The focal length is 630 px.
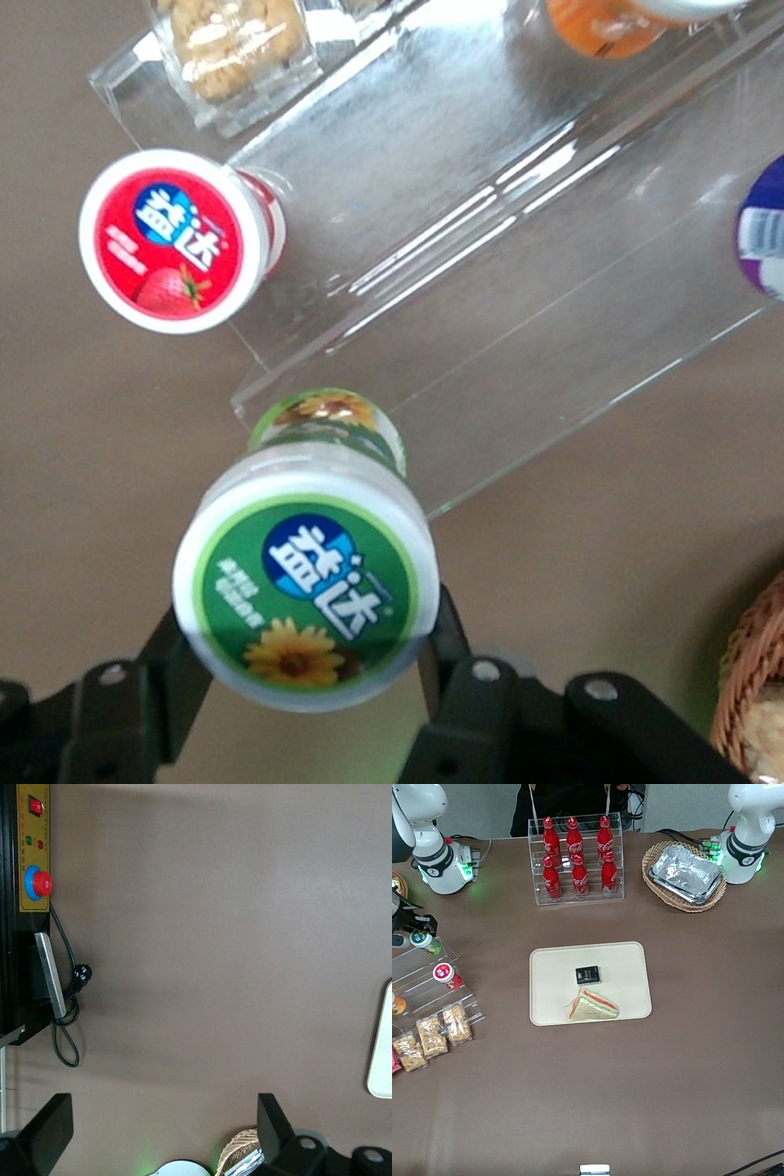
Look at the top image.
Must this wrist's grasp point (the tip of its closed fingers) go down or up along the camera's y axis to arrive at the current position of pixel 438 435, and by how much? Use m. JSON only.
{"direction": "up", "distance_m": 0.038}

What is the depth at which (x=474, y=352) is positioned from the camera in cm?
22.3

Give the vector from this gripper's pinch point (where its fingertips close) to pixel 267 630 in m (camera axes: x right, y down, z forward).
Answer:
(-0.008, -0.005, -0.027)

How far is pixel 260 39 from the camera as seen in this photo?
0.273 metres

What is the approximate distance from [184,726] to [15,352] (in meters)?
0.320

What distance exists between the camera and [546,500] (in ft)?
1.308

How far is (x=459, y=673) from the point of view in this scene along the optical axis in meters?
0.107

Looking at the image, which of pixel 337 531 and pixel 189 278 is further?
pixel 189 278

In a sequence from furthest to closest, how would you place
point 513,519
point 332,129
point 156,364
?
1. point 513,519
2. point 156,364
3. point 332,129

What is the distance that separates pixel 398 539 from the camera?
0.124m

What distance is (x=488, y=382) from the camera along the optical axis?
0.738 ft

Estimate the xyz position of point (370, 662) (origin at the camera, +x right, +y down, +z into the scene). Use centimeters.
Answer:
(-0.5, 5.6, 12.9)

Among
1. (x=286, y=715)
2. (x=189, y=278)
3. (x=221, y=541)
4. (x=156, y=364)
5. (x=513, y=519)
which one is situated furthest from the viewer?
(x=286, y=715)

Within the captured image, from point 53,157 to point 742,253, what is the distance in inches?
13.25

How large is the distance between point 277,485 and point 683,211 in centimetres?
16.6

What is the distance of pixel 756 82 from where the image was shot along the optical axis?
200mm

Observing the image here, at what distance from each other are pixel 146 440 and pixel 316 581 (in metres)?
0.291

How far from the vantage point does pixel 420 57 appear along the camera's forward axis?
0.323m

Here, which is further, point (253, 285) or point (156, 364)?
point (156, 364)

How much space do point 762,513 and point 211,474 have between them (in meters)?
0.347

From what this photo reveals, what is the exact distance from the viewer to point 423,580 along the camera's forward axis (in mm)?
126

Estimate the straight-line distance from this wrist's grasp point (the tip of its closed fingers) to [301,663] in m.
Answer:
0.025

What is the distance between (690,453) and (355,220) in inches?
9.68

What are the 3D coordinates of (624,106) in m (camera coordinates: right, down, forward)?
(0.121, -0.149, 0.332)

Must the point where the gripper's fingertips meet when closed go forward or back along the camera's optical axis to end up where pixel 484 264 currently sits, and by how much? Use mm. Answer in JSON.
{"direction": "forward", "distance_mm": 62}

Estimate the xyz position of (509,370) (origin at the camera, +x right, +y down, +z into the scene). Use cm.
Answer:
(4.1, -0.8, 22.4)
